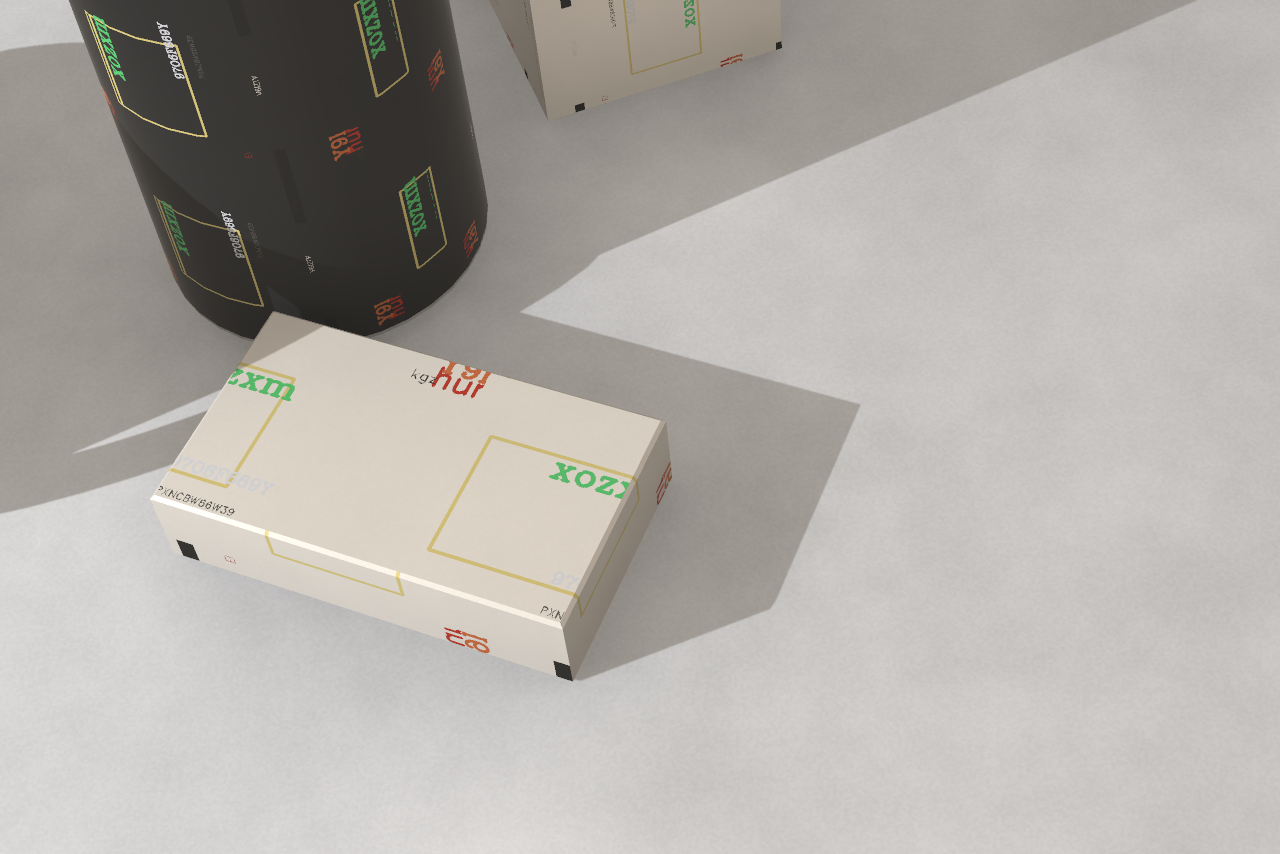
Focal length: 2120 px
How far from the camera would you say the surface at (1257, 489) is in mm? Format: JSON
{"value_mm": 429}

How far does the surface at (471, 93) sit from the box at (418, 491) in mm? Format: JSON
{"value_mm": 136}

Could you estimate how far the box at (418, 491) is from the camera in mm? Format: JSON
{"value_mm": 418}

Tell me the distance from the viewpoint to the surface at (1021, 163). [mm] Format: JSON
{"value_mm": 488}

